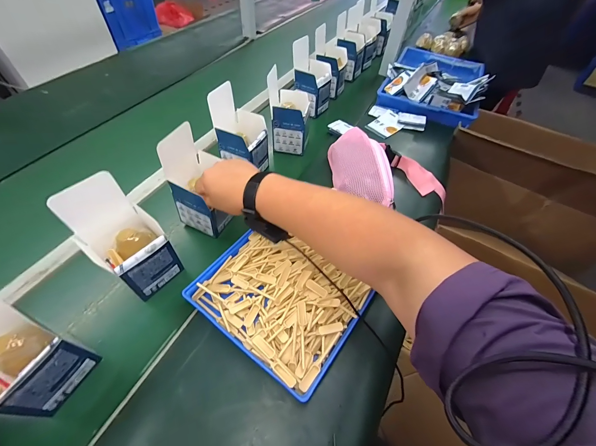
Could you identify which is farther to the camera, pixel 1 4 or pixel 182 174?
pixel 1 4

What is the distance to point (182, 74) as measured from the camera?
3.066 feet

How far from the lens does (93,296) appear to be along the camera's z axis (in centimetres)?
61.1

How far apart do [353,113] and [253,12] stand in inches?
25.77

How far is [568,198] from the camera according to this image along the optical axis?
0.788m

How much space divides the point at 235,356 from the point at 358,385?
0.182 meters

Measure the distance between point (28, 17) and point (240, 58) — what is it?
1470 millimetres

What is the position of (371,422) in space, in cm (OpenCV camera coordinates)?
(10.2, 27.8, 37.5)

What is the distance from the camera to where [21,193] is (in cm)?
63.7

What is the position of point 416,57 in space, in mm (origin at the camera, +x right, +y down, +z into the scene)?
(452, -631, 1028)

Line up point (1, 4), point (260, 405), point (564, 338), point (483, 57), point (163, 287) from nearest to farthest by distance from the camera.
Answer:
point (564, 338)
point (260, 405)
point (163, 287)
point (483, 57)
point (1, 4)

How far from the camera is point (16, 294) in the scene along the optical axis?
16.80 inches

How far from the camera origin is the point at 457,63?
99.3cm

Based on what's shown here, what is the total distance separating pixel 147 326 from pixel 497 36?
1545mm

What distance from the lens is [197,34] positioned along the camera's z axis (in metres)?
1.141

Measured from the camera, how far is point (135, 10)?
76.63 inches

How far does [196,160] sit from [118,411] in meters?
0.391

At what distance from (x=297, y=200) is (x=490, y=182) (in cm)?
79.3

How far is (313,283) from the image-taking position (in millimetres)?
409

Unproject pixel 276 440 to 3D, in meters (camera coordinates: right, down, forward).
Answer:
(-0.027, 0.274, 0.340)

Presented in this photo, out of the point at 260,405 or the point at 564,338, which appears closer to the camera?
the point at 564,338

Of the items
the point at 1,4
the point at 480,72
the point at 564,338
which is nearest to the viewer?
the point at 564,338

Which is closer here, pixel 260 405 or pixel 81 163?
pixel 260 405
